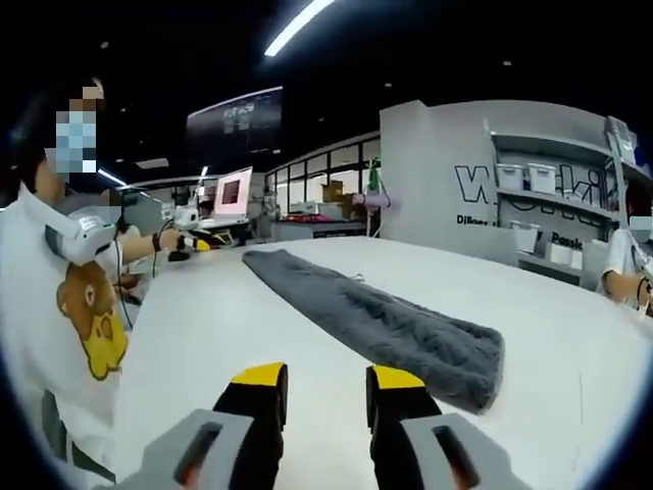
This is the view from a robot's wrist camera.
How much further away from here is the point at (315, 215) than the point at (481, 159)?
4 ft
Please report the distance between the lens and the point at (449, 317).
1 ft
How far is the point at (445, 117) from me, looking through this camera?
7 ft
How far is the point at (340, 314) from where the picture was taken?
1 ft
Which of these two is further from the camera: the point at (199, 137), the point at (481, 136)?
the point at (481, 136)
